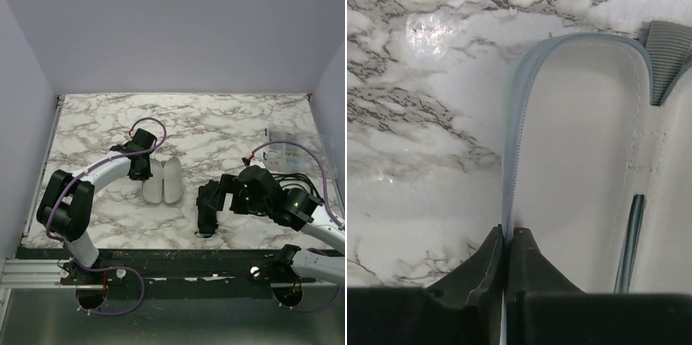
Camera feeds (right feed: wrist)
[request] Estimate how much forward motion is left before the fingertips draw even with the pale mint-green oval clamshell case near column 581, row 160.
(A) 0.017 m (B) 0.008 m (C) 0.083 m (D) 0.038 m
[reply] (D) 0.038 m
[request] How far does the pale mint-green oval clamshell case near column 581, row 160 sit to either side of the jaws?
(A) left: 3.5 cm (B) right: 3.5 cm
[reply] (B) right: 3.5 cm
